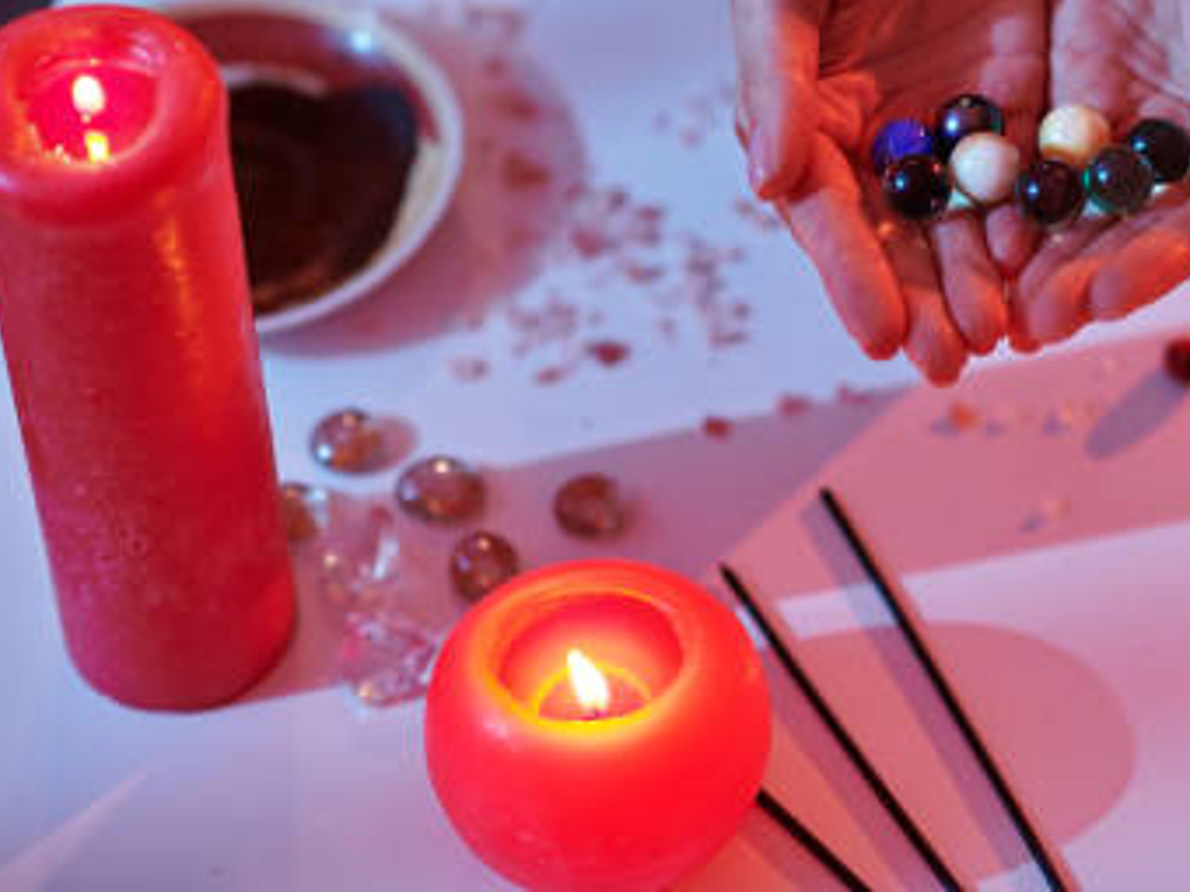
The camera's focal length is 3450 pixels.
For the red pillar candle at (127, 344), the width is 60 millimetres.
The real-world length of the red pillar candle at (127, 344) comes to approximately 177 millimetres.
